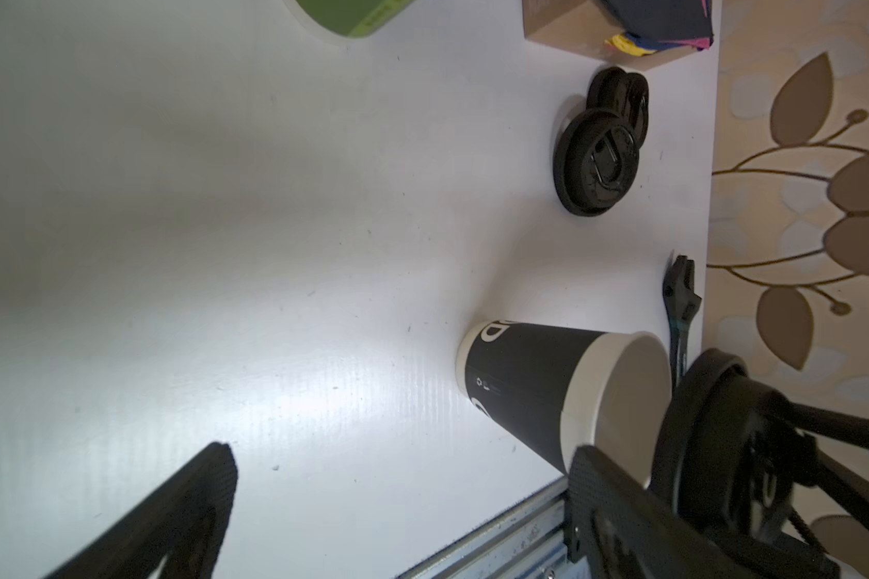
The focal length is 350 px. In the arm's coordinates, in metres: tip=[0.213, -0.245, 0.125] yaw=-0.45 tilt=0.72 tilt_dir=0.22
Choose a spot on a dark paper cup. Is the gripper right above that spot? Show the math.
Dark paper cup: at (572, 386)
Where the gripper would land: (280, 362)
Gap right in the image: about 0.117 m
Gap up in the image: about -0.008 m
Image right, in the arm's axes = (cos(yaw), sin(yaw)) = (cos(-0.45), sin(-0.45)) = (0.900, -0.435)
Image up, in the arm's axes = (-sin(yaw), cos(yaw)) = (0.435, 0.900)
Move = gap right * image right + gap up * image up = 0.117 * (0.900, -0.435) + (-0.008) * (0.435, 0.900) = (0.102, -0.058) m
Goal = tip + move = (0.213, -0.245) + (0.102, -0.058) = (0.315, -0.303) m
Length of the move = sqrt(0.102^2 + (-0.058)^2) = 0.117 m
Lined up (within 0.02 m)? 0.117 >= 0.02, so no
